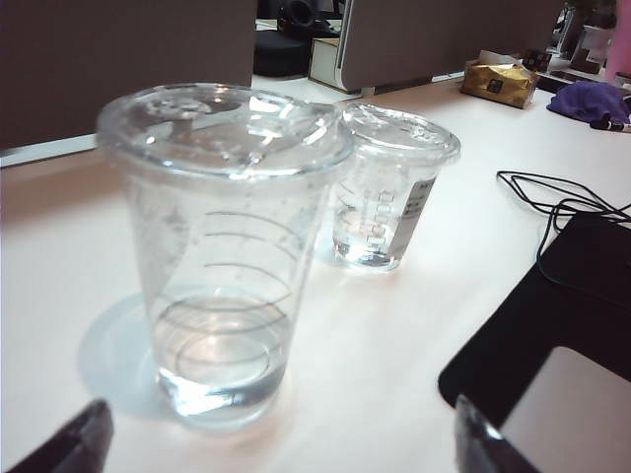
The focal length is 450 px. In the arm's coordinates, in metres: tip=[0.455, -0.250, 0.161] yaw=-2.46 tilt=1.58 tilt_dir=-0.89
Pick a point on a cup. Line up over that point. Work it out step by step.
Cup: at (401, 150)
Going straight down, the gripper lands: below the image
Offset right in the image: about 0.061 m
Offset up in the image: about 0.230 m
Image right, in the arm's axes = (cos(yaw), sin(yaw)) = (cos(-2.46), sin(-2.46)) = (-0.777, -0.630)
Image up, in the arm's axes = (-sin(yaw), cos(yaw)) = (0.630, -0.777)
Move = offset right * image right + offset up * image up = 0.061 * (-0.777, -0.630) + 0.230 * (0.630, -0.777) = (0.098, -0.217) m
Target = tip + move = (0.455, -0.250) + (0.098, -0.217) = (0.553, -0.467) m
Length of the move = sqrt(0.098^2 + (-0.217)^2) = 0.238 m
Lined up already (within 0.02 m)? 0.238 >= 0.02, so no
